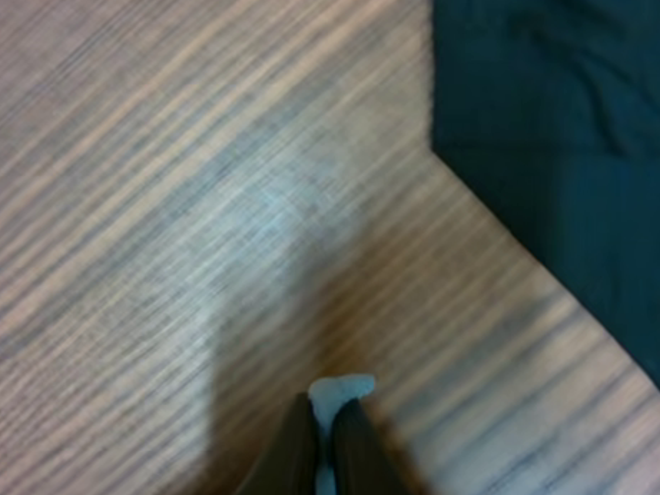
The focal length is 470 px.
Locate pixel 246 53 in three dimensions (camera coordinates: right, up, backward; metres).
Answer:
(-0.023, 0.054, -0.130)

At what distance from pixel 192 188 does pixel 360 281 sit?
0.175 feet

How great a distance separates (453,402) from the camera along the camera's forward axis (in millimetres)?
125

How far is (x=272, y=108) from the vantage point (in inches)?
5.09

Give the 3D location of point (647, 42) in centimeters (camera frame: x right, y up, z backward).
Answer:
(8.5, 5.5, -12.4)

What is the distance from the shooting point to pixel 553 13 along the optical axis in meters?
0.125

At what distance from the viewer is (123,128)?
5.15 inches

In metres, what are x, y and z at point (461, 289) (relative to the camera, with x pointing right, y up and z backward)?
(0.036, -0.011, -0.126)

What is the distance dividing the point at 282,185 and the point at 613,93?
9.1 centimetres

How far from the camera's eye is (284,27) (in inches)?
5.10

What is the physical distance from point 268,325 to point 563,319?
0.080 meters

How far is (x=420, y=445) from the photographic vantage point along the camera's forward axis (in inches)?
4.94

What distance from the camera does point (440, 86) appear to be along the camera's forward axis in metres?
0.126

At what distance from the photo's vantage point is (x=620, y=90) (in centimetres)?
12.3

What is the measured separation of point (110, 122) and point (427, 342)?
108mm

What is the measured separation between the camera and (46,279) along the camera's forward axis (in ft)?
0.430

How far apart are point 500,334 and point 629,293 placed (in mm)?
35

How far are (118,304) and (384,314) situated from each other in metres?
0.075
